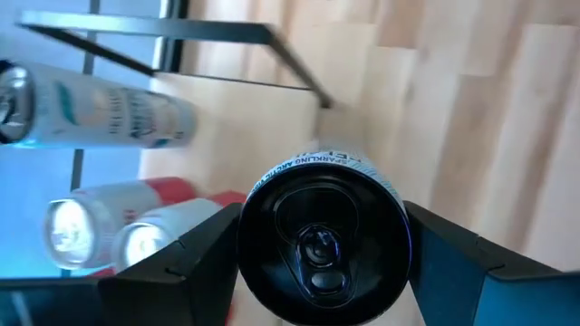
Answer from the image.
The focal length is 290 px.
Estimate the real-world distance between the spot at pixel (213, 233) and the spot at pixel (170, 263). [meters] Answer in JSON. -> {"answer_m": 0.017}
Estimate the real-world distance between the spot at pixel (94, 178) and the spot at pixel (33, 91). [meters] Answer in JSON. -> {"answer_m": 1.515}
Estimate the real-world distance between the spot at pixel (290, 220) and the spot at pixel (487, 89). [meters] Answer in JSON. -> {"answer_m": 0.272}
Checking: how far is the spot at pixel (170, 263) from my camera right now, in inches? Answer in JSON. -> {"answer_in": 2.5}
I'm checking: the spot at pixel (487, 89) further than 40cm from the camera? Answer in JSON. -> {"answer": false}
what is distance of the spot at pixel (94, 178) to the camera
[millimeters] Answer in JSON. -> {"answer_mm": 1443}
